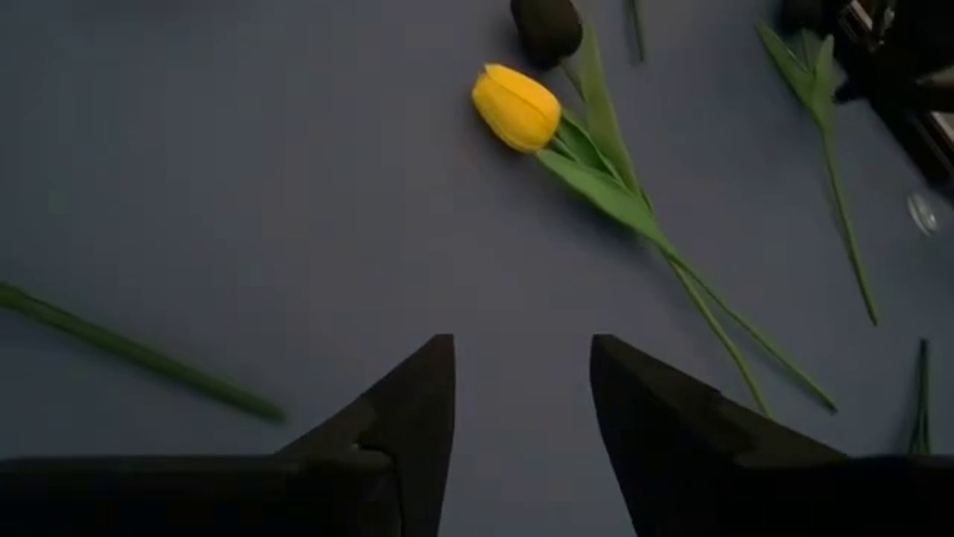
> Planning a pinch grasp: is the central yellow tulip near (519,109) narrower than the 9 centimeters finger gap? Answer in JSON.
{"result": true}
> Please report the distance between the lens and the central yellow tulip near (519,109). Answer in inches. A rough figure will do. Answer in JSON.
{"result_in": 9}
